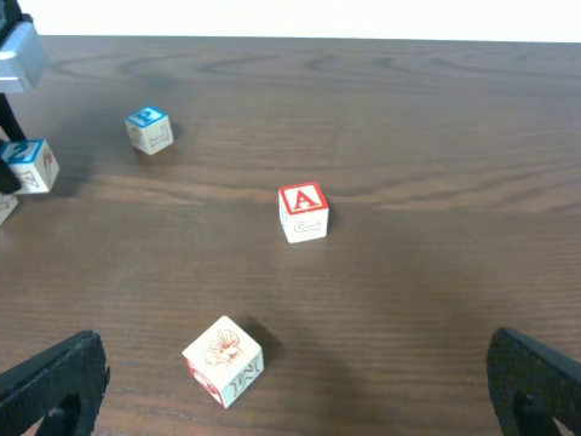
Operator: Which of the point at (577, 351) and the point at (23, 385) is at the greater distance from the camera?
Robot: The point at (577, 351) is deeper.
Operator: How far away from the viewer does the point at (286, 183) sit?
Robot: Approximately 13.4 inches.
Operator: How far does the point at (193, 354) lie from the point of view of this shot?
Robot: Roughly 8.0 inches.
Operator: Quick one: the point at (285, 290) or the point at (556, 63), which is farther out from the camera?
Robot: The point at (556, 63) is the more distant one.
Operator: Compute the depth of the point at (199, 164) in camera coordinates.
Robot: Somewhere near 14.2 inches.
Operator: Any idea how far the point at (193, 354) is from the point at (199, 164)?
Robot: roughly 7.9 inches
